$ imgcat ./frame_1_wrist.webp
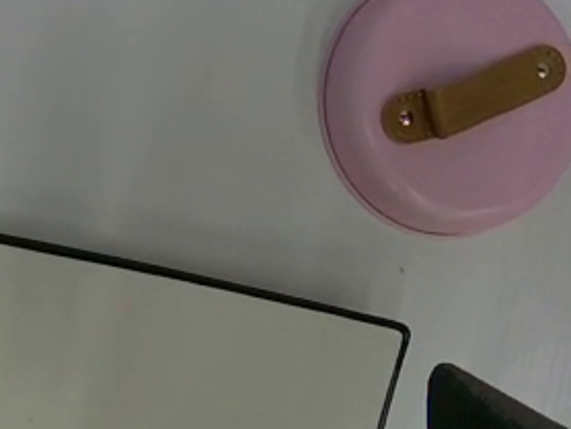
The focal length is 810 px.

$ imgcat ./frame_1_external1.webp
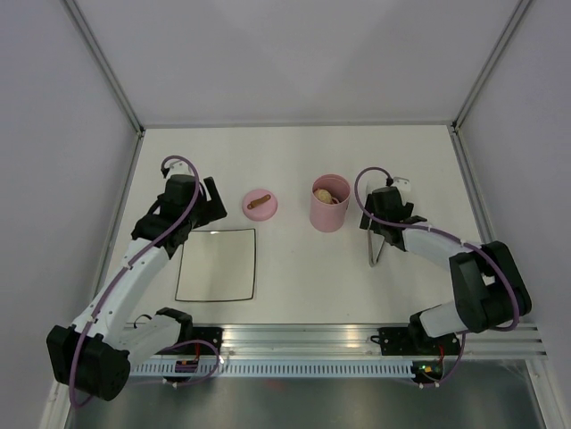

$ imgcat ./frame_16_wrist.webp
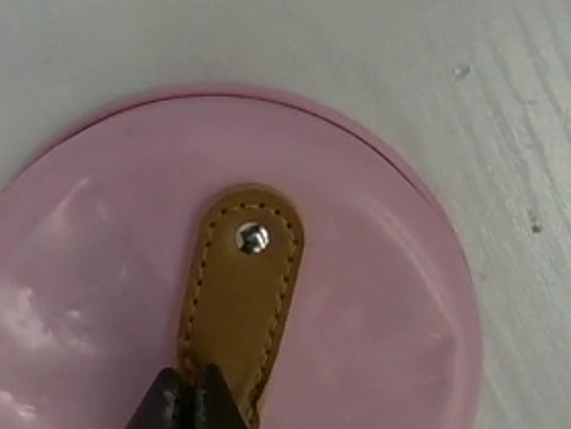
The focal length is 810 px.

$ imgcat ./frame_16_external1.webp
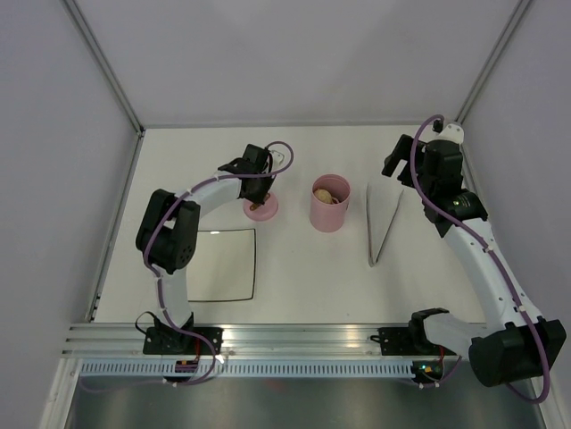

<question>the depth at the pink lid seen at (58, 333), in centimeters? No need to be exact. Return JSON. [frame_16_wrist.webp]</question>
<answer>{"estimate_cm": 15}</answer>
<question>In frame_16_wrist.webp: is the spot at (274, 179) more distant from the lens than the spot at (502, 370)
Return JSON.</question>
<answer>{"estimate": false}</answer>
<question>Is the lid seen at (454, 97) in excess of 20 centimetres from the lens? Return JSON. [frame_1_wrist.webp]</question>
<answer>{"estimate": true}</answer>
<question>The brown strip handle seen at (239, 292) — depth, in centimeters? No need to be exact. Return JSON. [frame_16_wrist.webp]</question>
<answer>{"estimate_cm": 15}</answer>
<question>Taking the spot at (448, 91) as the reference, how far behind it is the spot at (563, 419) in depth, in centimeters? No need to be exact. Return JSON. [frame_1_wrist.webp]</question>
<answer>{"estimate_cm": 5}</answer>
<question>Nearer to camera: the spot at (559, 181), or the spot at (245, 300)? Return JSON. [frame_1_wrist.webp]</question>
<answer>{"estimate": "spot at (245, 300)"}</answer>
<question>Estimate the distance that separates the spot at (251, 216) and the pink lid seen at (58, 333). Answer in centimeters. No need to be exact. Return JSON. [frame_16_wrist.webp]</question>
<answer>{"estimate_cm": 4}</answer>
